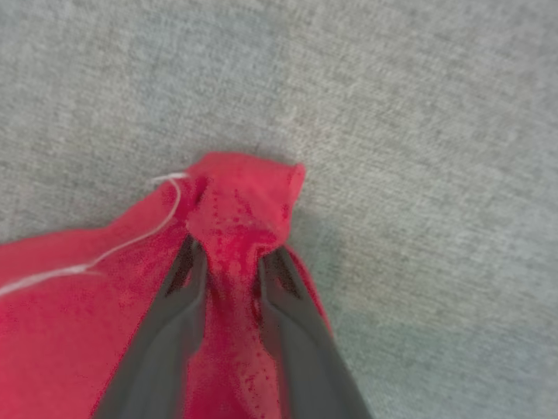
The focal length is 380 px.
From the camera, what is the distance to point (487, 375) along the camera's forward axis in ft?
0.35

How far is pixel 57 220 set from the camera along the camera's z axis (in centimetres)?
9.4

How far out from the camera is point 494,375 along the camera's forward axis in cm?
10.6

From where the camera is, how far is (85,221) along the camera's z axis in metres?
0.10

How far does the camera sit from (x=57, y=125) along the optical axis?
8.7 centimetres

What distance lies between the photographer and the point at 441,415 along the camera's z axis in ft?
0.35

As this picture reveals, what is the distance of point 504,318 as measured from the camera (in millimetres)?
103

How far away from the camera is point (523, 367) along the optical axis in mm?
106
